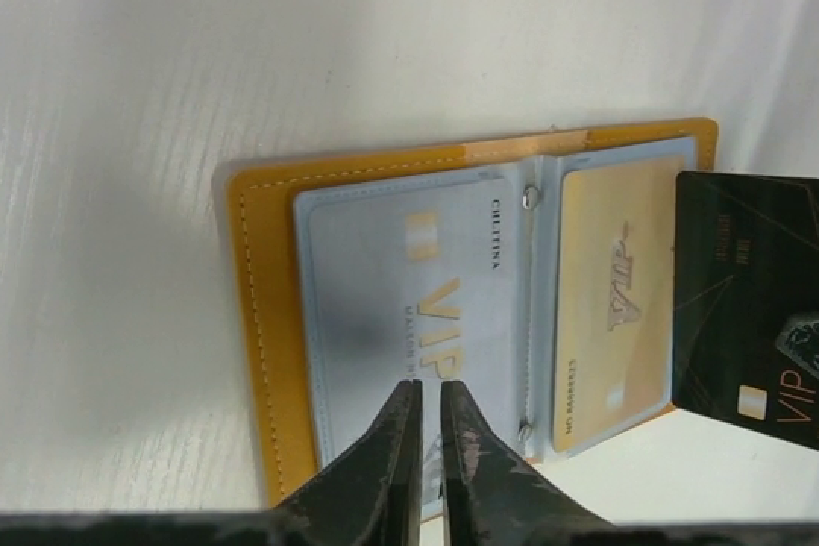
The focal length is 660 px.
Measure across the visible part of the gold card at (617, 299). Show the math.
Real size ≈ 8.8 cm
Edge pixels: (611, 433), (624, 164)
Apparent size = sqrt((624 - 611)^2 + (433 - 164)^2) = 269 px
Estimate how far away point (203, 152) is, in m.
0.13
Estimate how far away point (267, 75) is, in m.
0.13
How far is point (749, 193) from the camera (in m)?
0.19
